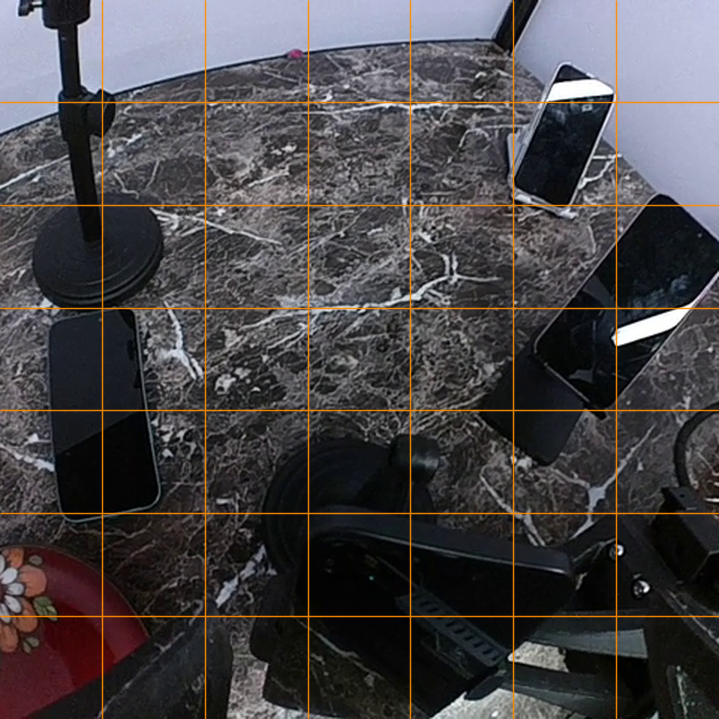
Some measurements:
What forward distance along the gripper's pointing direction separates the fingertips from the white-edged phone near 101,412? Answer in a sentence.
Depth-wise, along the approach, the white-edged phone near 101,412 lies in front of the fingers by 184mm.

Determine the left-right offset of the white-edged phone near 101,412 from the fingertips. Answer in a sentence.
The horizontal offset in the image from the tool tip to the white-edged phone near 101,412 is 217mm left.

